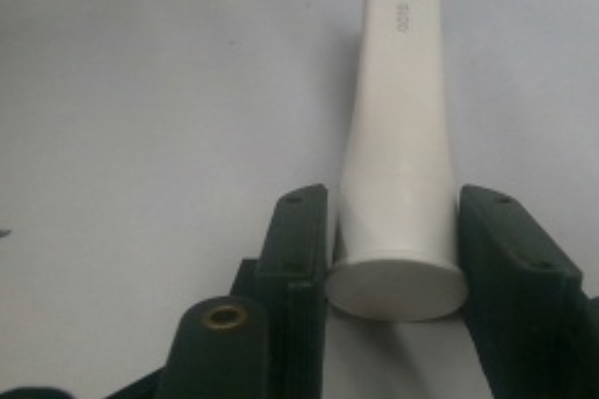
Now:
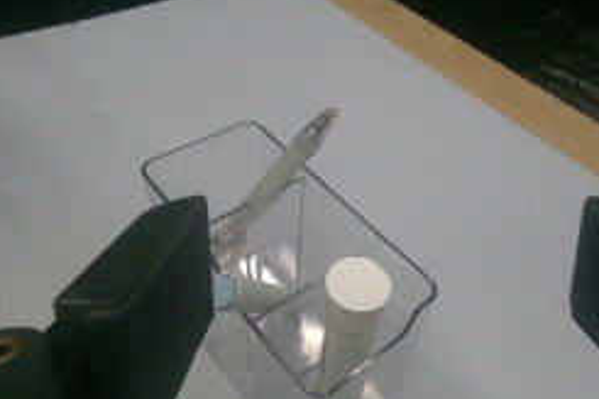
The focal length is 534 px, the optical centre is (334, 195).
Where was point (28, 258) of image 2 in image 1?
out of view
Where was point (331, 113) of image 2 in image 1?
out of view
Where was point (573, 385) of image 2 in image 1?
out of view
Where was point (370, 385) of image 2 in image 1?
out of view
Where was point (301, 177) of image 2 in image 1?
out of view
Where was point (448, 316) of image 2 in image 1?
out of view
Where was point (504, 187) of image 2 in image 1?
out of view
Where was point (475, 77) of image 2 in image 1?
out of view
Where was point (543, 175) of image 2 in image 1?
out of view
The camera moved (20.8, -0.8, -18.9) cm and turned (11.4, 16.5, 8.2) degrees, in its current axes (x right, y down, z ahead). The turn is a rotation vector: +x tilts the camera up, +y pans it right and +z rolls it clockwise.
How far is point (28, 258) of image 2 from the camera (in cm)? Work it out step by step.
In image 1: out of view, so can't triangulate
Depth by eye ≈ 31.4 cm
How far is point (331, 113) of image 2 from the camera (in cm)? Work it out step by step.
In image 1: out of view, so can't triangulate
Depth by eye ≈ 22.3 cm
